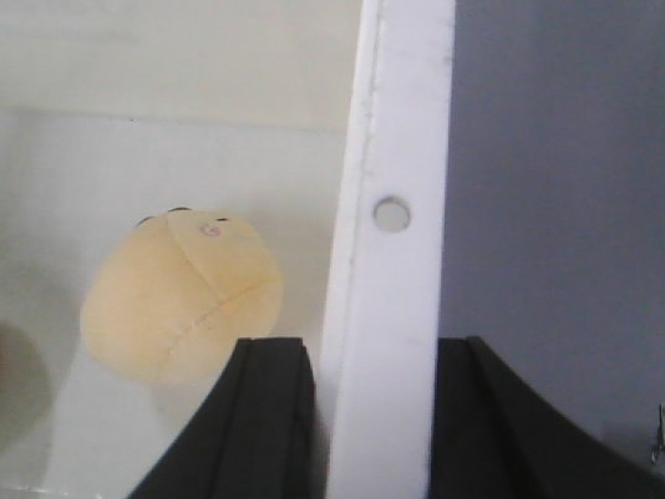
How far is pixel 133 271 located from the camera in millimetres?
279

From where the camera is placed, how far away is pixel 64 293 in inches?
13.37

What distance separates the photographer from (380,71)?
0.358 ft

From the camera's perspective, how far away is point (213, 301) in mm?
275

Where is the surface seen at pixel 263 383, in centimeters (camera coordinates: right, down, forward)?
(-1.1, 2.1, 9.8)

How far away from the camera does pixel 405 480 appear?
0.081 m

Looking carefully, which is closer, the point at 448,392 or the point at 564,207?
the point at 448,392

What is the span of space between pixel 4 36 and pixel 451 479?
0.330 meters

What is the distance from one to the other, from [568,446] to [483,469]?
0.011 metres

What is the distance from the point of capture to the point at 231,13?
10.85 inches

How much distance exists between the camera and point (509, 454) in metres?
0.080

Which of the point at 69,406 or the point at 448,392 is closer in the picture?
the point at 448,392

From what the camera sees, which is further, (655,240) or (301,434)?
(655,240)

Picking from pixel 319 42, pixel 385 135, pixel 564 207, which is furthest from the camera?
pixel 564 207

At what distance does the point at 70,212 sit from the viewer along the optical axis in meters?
0.354

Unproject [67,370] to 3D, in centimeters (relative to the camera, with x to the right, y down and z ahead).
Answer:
(-13.4, 6.1, 32.5)

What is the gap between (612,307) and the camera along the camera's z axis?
1151 mm

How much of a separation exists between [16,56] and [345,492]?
335 mm

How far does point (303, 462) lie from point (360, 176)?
0.044 metres

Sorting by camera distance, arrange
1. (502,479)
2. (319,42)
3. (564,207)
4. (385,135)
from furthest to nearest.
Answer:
(564,207) > (319,42) > (385,135) > (502,479)

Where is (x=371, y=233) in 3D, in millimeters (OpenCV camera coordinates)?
(6, -3, 96)
